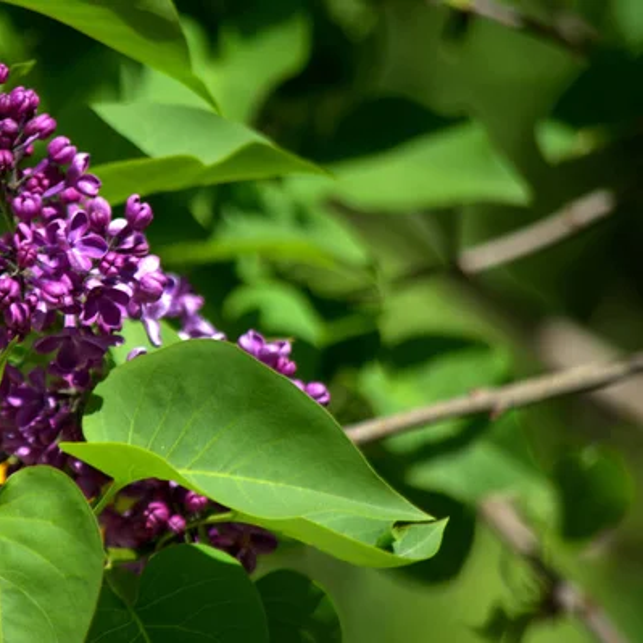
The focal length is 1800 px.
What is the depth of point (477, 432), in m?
0.57
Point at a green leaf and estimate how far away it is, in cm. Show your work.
Location: (248, 450)
Opposite edges: (103, 382), (439, 540)
Apparent span = √((439 - 103)² + (540 - 382)²) = 371 px
Real span ≈ 8.2 cm
Depth = focal length · real span / apparent span = 1800 · 8.2 / 371 = 39.8 cm
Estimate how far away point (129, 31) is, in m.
0.45
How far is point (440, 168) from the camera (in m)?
0.59
